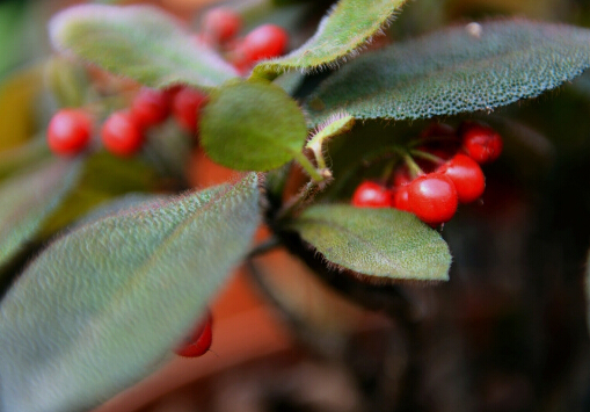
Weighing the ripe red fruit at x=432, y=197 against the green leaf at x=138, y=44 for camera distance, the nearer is the ripe red fruit.
